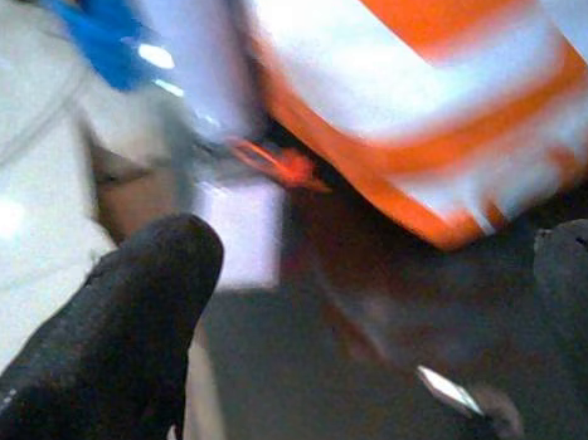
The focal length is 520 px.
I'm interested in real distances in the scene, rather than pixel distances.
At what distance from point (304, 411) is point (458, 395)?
3.17 inches

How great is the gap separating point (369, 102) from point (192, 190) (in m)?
0.183

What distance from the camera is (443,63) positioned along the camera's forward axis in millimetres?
212

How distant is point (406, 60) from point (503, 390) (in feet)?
0.555

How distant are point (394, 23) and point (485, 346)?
173 millimetres

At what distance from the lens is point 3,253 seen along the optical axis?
1094 mm

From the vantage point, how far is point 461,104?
0.228 metres

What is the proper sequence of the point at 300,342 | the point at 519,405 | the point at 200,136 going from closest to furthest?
the point at 519,405 → the point at 300,342 → the point at 200,136

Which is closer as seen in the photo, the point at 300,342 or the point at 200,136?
the point at 300,342

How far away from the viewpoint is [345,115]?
24.7 cm

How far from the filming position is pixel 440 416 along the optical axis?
9.87 inches

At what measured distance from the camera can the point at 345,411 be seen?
265 mm

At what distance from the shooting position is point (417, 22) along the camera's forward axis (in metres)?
0.200

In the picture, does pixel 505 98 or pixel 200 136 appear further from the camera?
pixel 200 136

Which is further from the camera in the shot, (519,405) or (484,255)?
(484,255)

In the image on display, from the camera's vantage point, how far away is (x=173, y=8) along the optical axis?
12.11 inches

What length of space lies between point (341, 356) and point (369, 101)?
0.140 metres

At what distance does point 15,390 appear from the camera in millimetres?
59

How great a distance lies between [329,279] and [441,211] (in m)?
0.080

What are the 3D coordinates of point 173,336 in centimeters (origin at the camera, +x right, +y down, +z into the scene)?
(-1.8, 1.8, 8.1)

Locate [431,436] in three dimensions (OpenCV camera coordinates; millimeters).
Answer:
(67, 107, 247)

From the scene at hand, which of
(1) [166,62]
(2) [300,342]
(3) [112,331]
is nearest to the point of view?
(3) [112,331]

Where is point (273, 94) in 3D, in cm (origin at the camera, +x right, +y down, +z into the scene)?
(-1.2, -7.4, 30.1)
